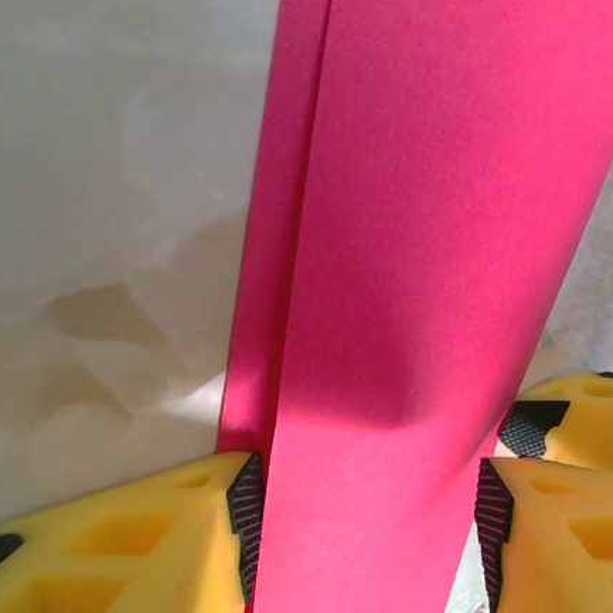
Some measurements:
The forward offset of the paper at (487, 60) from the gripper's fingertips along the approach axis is 2.9cm.
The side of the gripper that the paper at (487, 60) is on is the right.
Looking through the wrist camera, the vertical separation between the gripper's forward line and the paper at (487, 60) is 6.4cm up.
